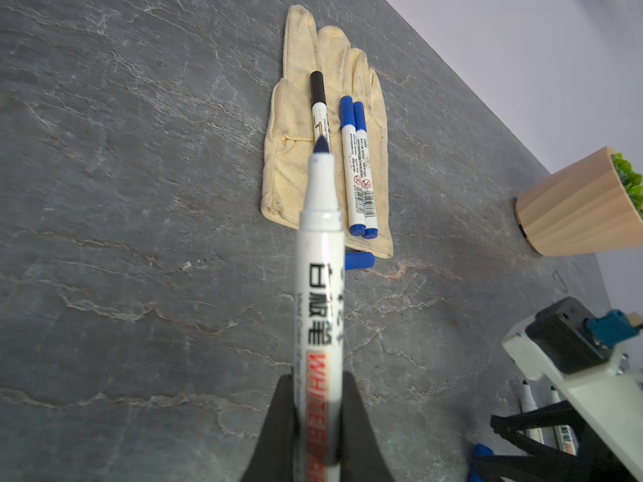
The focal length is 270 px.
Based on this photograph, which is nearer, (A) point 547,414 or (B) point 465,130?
(A) point 547,414

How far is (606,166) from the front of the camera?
36.3 cm

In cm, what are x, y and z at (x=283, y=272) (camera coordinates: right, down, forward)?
(-2.8, 2.1, 19.9)

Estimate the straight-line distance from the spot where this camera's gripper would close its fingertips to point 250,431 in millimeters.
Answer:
90

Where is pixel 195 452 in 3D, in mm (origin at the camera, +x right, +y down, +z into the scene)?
(-66, 103, 140)

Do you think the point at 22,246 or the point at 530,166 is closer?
the point at 22,246

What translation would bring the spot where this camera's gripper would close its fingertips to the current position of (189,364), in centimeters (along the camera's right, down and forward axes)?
(-6.9, 1.5, 5.5)

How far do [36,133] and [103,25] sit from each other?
0.093 m

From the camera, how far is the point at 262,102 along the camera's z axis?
237 millimetres

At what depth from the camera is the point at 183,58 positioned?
0.206 metres

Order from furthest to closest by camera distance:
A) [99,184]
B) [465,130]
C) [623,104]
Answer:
[623,104]
[465,130]
[99,184]

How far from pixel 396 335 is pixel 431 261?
0.098 m

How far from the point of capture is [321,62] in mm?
285

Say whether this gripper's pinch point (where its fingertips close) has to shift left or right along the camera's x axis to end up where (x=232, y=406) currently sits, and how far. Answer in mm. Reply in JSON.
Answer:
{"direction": "left", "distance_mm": 47}

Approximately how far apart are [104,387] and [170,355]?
0.099 feet

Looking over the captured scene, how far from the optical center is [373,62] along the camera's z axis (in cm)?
36.2

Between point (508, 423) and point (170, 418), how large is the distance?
0.271 meters

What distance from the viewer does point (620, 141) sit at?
58.7 cm

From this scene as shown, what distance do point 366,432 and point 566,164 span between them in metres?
0.824

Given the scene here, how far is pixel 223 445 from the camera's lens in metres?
0.148

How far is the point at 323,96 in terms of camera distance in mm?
249

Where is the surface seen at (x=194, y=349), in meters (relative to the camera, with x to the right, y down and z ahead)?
(-0.073, 0.058, 0.153)

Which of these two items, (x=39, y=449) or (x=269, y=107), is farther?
(x=269, y=107)

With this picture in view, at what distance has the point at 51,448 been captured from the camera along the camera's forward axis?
113 mm

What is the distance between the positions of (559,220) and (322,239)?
0.482 m

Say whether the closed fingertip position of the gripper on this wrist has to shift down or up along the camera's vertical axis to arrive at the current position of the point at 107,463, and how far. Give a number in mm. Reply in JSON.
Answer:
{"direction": "down", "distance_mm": 46}

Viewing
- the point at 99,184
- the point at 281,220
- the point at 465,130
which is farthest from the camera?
the point at 465,130
